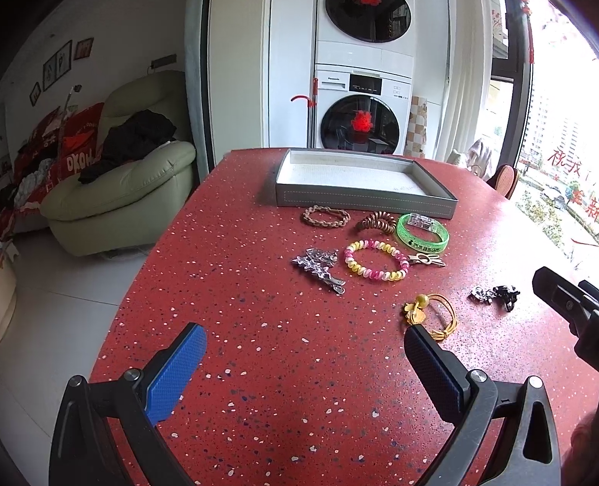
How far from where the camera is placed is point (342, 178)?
17.05 inches

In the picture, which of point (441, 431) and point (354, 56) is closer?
point (441, 431)

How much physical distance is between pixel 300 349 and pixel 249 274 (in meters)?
0.097

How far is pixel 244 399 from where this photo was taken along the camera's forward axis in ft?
0.437

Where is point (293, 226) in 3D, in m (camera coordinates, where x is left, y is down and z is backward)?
(0.008, -0.021, -0.304)

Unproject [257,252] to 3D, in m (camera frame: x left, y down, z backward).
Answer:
(0.047, 0.011, -0.262)

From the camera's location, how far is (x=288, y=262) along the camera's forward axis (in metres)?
0.248

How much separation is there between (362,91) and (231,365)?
145.3cm

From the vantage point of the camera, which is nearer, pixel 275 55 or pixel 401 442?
pixel 401 442

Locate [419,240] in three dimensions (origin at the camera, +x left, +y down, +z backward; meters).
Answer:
(-0.146, -0.005, -0.262)

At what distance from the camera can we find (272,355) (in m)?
0.163

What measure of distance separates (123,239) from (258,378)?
3.817ft

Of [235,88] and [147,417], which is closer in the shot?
[147,417]

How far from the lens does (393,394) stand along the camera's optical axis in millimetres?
133

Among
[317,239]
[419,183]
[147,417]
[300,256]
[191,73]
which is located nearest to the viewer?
[147,417]

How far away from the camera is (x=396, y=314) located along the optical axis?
7.58 inches

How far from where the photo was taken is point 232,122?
40.05 inches

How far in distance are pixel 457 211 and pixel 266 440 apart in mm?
446

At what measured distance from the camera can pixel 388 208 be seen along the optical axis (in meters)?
0.335

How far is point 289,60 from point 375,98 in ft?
1.803

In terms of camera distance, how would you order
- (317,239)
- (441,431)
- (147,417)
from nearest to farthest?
1. (147,417)
2. (441,431)
3. (317,239)

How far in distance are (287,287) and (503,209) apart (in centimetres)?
54.7

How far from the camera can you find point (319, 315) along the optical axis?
0.194 m
